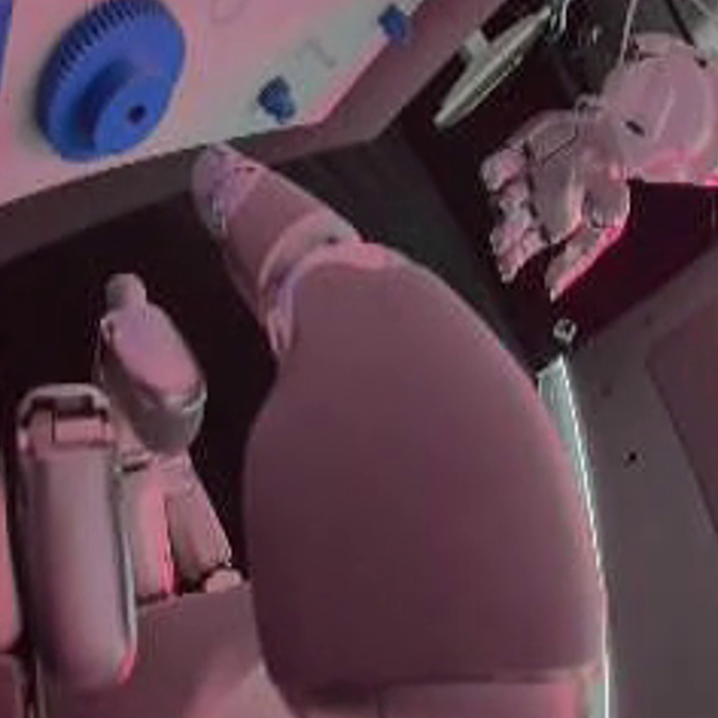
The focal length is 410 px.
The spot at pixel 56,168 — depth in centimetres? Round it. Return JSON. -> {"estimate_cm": 14}
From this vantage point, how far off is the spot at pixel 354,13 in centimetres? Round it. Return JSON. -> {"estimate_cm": 26}
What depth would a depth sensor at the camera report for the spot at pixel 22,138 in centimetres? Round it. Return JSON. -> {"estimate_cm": 11}
